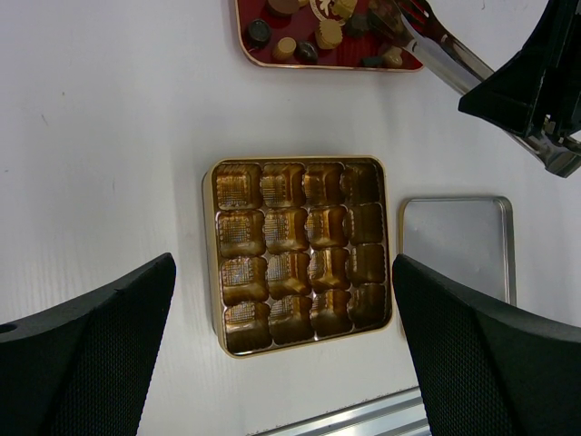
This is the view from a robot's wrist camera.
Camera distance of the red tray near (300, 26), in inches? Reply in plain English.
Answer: Along the camera's viewing axis, the red tray near (300, 26) is 15.5 inches out.
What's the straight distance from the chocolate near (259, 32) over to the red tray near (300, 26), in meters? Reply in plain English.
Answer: distance from the chocolate near (259, 32) to the red tray near (300, 26) is roughly 0.055 meters
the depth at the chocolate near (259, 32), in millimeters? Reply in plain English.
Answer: The estimated depth of the chocolate near (259, 32) from the camera is 367 millimeters.
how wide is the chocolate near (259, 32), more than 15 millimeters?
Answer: Yes
